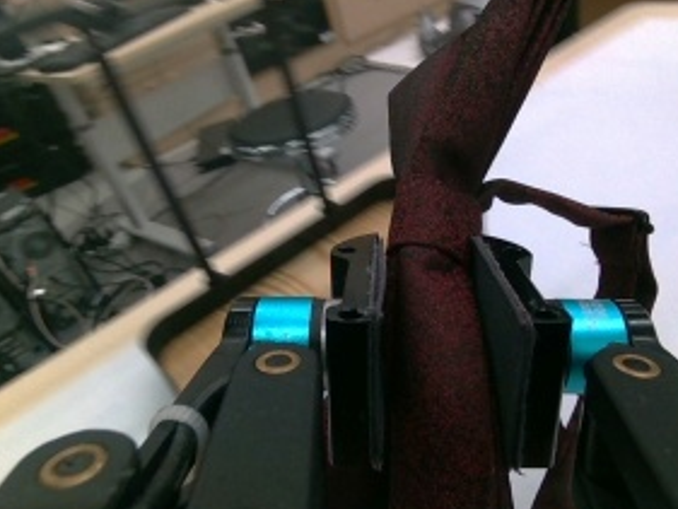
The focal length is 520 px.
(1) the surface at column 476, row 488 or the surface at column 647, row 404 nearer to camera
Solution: Closer: the surface at column 647, row 404
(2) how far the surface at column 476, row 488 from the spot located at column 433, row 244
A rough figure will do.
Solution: About 45 millimetres.
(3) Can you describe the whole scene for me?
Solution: A black robotic gripper with bright blue parts has its two jaws on either side of a piece of dark red fabric above a white surface. Behind it is a blurry, cluttered room with a black stool, a table and cables on the floor.
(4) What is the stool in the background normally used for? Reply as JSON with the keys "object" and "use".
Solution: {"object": "stool", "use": "sitting on"}
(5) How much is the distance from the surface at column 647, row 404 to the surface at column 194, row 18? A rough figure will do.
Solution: About 1590 millimetres.
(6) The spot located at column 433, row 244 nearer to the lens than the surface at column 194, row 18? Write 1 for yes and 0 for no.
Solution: 1
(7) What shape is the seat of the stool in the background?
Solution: Round and flat
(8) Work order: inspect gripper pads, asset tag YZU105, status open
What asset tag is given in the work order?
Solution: The asset tag in the work order is YZU105.
